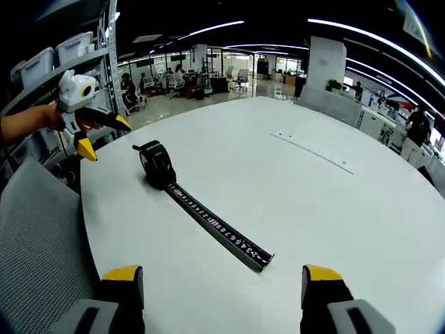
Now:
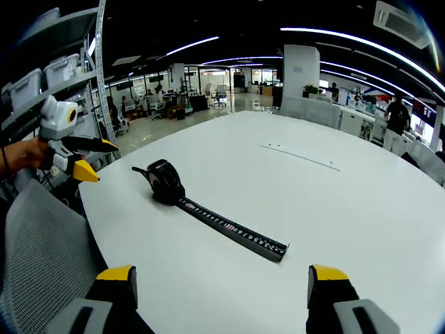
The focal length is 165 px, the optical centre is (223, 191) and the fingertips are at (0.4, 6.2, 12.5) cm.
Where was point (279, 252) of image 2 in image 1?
[261, 261]
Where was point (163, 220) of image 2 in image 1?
[150, 204]
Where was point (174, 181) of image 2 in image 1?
[163, 164]
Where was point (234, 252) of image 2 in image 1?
[213, 252]
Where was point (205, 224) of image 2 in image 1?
[189, 215]
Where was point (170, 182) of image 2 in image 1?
[159, 165]
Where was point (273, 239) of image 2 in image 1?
[257, 245]
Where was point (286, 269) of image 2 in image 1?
[267, 281]
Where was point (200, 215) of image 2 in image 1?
[185, 204]
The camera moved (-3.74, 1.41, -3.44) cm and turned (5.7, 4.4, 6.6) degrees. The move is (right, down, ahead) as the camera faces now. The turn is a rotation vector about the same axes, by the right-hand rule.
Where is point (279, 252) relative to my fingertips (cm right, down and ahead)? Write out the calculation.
Match in image 1: (261, 261)
Lens distortion: small
Without the rotation = (261, 261) rotated by (-5.7, -4.4, -6.6) degrees = (258, 276)
Parallax in y = 276 - 252 = 24 px
Pixels from centre = 276 - 191 = 85 px
Depth = (focal length × move down - pixels from centre × move ahead) / parallax = (165 × 1.41 - 85 × (-3.44)) / 24 = (232.65 - (-292.4)) / 24 = 525.05 / 24 = 21.9 cm
Right of the camera ≈ 8.0 cm
Down from the camera ≈ 8.9 cm
From the fingertips = (right, down, depth) - fingertips = (8.0, 8.9, 21.9) - (0.4, 6.2, 12.5) = (7.6, 2.7, 9.4) cm
Between the fingers? no
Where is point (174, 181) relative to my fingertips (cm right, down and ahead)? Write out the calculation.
Match in image 1: (163, 164)
Lens distortion: small
Without the rotation = (163, 164) rotated by (-5.7, -4.4, -6.6) degrees = (147, 188)
Parallax in x = 147 - 174 = -27 px
Pixels from centre = 147 - 223 = -76 px
Depth = (focal length × move right - pixels from centre × move ahead) / parallax = (165 × (-3.74) - (-76) × (-3.44)) / (-27) = (-617.1 - 261.44) / (-27) = -878.54 / (-27) = 32.5 cm
Right of the camera ≈ -10.0 cm
Down from the camera ≈ -1.9 cm
From the fingertips = (right, down, depth) - fingertips = (-10.0, -1.9, 32.5) - (0.4, 6.2, 12.5) = (-10.4, -8.1, 20.0) cm
Between the fingers? no
